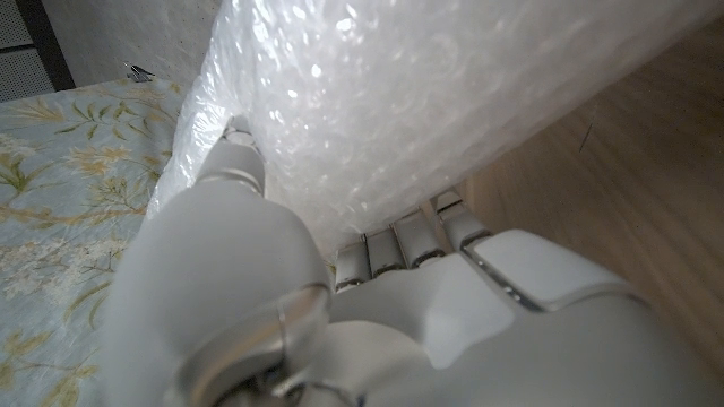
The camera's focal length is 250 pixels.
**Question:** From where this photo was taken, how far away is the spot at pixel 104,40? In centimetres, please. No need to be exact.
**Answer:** 108 centimetres

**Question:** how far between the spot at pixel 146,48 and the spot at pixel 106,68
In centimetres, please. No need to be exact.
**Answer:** 32 centimetres

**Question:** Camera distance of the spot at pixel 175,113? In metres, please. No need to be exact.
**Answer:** 0.76 metres

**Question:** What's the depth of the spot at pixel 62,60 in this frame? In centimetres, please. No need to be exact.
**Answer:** 121 centimetres

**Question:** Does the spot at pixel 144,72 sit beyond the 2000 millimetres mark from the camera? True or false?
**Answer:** false

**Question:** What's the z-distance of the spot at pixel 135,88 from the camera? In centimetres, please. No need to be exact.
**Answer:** 77 centimetres

